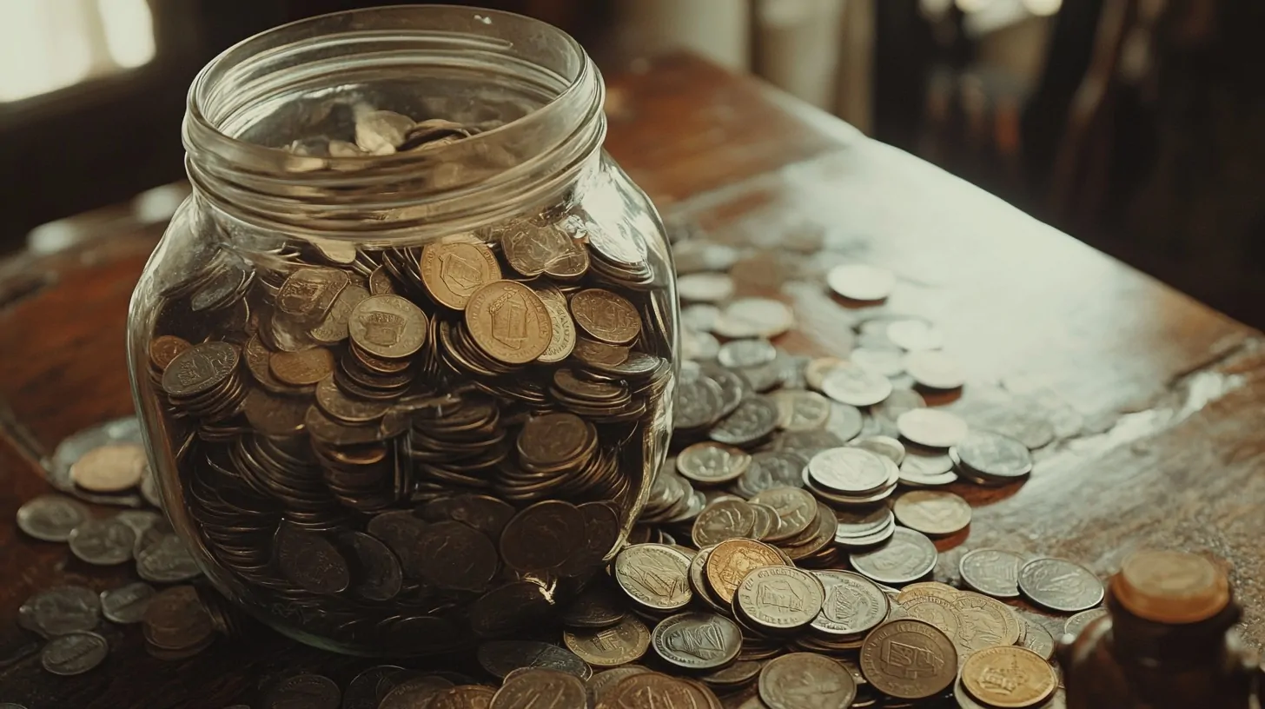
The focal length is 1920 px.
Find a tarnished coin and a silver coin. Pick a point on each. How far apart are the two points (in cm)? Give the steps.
Tarnished coin: at (529, 657), depth: about 49.2 cm
Silver coin: at (897, 559), depth: about 52.5 cm
Difference in the image plane: about 10.1 cm
Depth difference = 52.5 - 49.2 = 3.3 cm
Straight-line distance = sqrt(difference in the image plane^2 + depth difference^2) = sqrt(10.1^2 + 3.3^2) = 10.6 cm
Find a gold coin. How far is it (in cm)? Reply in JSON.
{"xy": [509, 321], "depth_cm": 46.6}
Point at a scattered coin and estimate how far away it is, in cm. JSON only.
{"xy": [1060, 585], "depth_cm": 51.0}
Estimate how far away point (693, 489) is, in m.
0.552
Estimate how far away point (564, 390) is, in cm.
46.7
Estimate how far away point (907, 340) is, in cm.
61.7
